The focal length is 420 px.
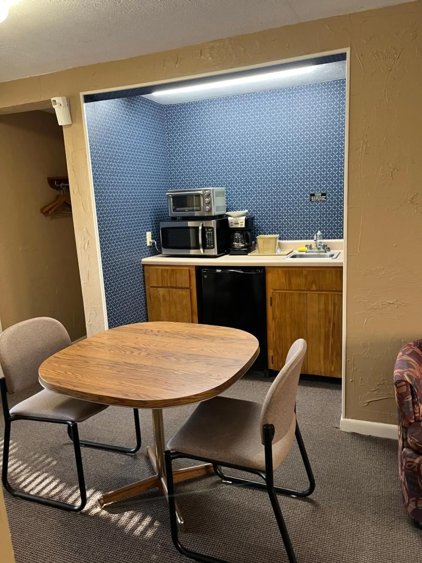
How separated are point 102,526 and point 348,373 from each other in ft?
5.03

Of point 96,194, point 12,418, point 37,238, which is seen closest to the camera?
point 12,418

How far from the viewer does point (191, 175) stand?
405cm

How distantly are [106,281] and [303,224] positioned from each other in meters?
1.75

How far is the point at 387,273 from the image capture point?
7.55ft

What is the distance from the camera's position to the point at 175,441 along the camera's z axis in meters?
1.71

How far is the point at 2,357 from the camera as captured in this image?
207cm

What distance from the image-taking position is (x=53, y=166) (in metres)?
3.98

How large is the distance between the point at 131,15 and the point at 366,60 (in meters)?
1.20

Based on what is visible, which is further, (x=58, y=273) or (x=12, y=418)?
(x=58, y=273)

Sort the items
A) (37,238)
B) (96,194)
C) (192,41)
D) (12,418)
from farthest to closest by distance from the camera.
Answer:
(37,238) → (96,194) → (192,41) → (12,418)

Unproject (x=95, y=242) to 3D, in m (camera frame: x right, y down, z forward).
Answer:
(-0.84, -0.28, 3.07)

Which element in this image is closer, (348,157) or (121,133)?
(348,157)

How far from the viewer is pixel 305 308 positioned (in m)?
3.09

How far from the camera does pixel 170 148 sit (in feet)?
13.4

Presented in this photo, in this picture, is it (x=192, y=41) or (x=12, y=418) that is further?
(x=192, y=41)

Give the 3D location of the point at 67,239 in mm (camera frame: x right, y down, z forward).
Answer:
(-1418, -412, 4156)

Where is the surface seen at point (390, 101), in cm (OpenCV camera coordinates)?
(92, -92, 215)

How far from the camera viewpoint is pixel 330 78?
11.0 feet

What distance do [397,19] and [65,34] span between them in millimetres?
1709

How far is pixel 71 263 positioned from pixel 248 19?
2825mm

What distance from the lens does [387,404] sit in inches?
95.9

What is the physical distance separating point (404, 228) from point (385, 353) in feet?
2.31
